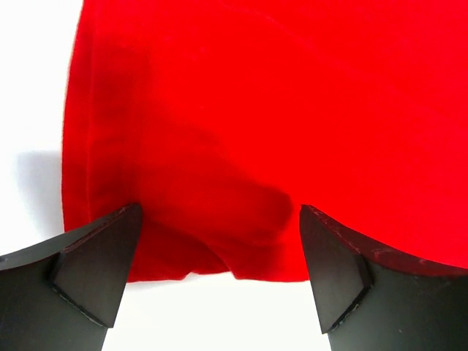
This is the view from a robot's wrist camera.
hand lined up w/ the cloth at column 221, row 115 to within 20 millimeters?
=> no
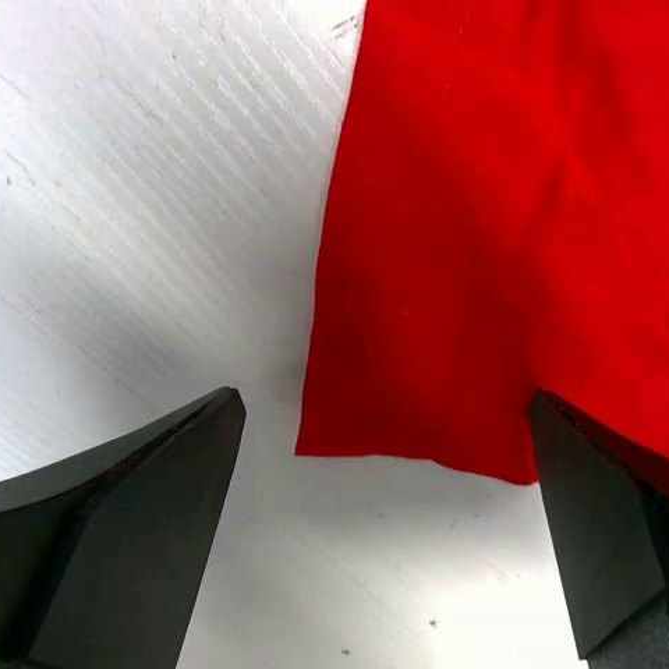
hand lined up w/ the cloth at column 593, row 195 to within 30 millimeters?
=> no
